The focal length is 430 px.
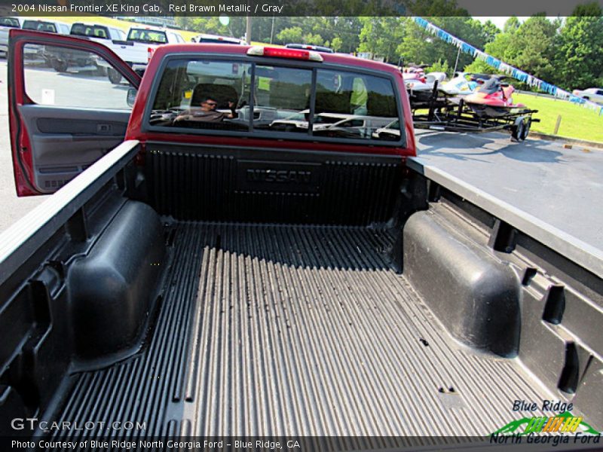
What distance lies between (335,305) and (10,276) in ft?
5.73

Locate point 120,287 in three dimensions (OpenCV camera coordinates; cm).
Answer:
(-86, 29, 207)

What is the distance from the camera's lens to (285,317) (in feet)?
8.21

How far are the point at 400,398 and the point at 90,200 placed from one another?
1.85 metres

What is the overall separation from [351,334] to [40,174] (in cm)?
345

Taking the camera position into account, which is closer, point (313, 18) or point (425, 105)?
point (425, 105)

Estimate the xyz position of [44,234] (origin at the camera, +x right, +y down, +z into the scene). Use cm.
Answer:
(-97, 3, 165)

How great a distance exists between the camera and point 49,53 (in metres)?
4.65

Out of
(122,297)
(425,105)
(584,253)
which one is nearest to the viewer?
(584,253)

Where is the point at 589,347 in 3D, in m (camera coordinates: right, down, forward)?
(1.19, 0.50, 1.79)

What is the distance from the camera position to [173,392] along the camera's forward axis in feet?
6.18

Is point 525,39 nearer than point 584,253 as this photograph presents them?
No

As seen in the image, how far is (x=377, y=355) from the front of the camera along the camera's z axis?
2.24 m

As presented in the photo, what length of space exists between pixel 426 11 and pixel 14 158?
68400 millimetres

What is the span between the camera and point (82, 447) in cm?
158

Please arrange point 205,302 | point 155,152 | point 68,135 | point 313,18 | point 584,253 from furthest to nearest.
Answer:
point 313,18, point 68,135, point 155,152, point 205,302, point 584,253

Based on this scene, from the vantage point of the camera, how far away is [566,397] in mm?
1896

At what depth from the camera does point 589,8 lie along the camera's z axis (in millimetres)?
58250

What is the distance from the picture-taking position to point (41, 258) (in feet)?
5.77

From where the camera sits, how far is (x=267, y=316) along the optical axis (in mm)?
2492

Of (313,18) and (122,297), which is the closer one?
(122,297)

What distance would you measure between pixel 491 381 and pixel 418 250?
1.04 meters

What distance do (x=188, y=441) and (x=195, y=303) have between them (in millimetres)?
993
